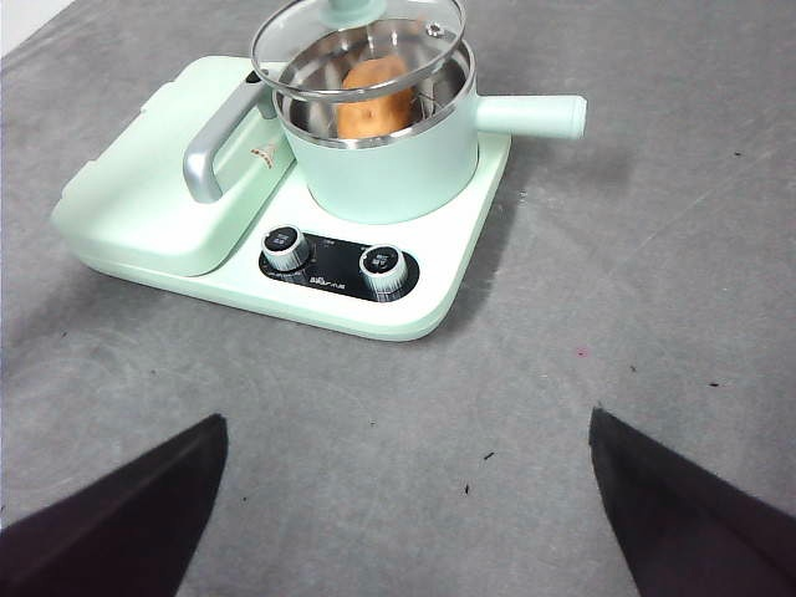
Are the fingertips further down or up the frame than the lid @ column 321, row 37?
The fingertips are further down in the frame.

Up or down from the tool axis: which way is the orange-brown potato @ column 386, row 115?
To aim directly at the orange-brown potato @ column 386, row 115, the end effector must shift, in its own frame, up.

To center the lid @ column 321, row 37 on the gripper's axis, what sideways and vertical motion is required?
The sideways and vertical offset from the gripper's axis to the lid @ column 321, row 37 is 6.5 cm to the left and 10.0 cm up.

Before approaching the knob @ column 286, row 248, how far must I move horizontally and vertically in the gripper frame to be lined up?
The alignment correction needed for the knob @ column 286, row 248 in the end effector's frame is 9.3 cm to the left and 4.8 cm down.

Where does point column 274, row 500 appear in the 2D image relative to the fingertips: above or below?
Point column 274, row 500 appears below the fingertips in the 2D image.

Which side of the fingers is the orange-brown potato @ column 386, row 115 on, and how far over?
Roughly 1.7 cm to the left for the orange-brown potato @ column 386, row 115.

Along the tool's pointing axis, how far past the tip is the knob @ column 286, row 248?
30.9 cm.

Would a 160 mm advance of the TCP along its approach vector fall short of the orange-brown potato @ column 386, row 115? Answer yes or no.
Yes

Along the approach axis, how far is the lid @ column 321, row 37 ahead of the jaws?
I'd say 35.9 cm.

